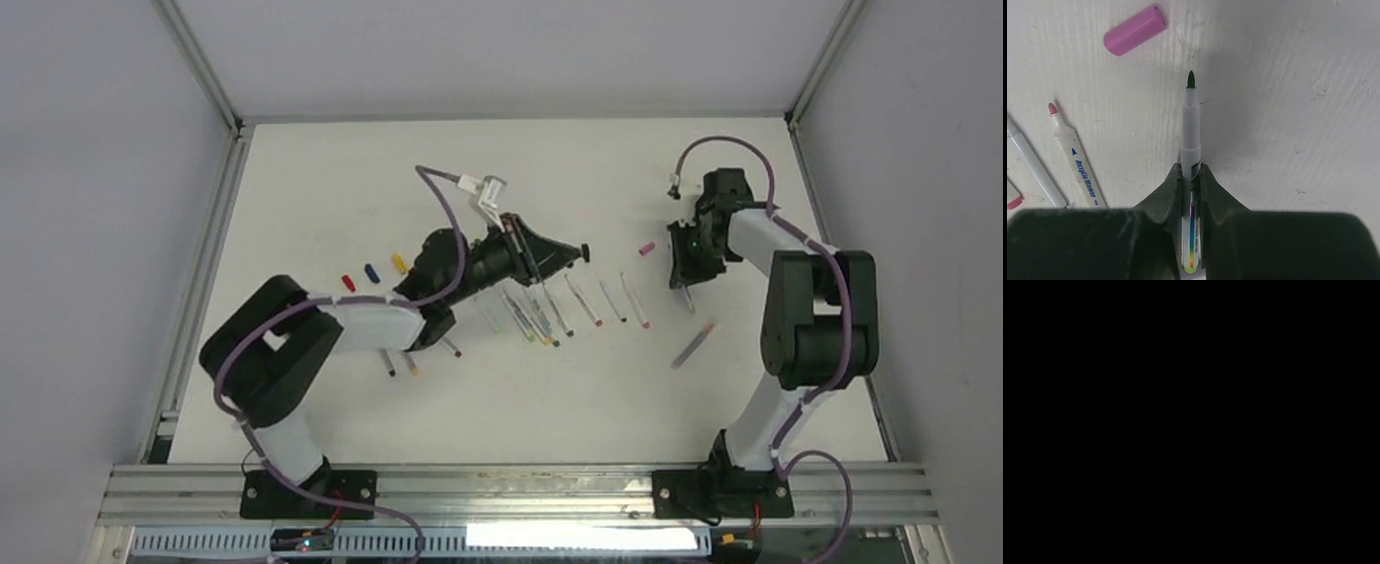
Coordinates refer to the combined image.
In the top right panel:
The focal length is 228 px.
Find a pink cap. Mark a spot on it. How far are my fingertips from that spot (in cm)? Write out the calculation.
Where the fingertips would meet: pixel (1192, 168), depth ≈ 14.9 cm
Pink cap: pixel (1134, 30), depth ≈ 10.8 cm
Forward = object depth - fingertip depth = 10.8 - 14.9 = -4.1 cm
Right of the fingertips ≈ -2.7 cm
Down from the fingertips ≈ -7.1 cm
Straight-line distance = sqrt(forward^2 + right^2 + down^2) = sqrt((-4.1)^2 + (-2.7)^2 + (-7.1)^2) = 8.6 cm
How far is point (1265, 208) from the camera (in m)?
0.161
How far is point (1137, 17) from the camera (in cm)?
10.7
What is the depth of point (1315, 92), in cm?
11.9
